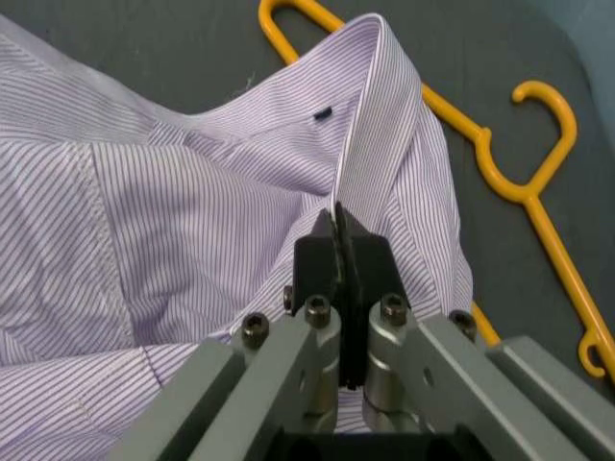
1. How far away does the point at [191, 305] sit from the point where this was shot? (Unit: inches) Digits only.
6.7
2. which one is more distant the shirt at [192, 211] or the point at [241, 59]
point at [241, 59]
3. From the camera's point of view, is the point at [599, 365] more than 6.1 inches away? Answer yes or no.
Yes.
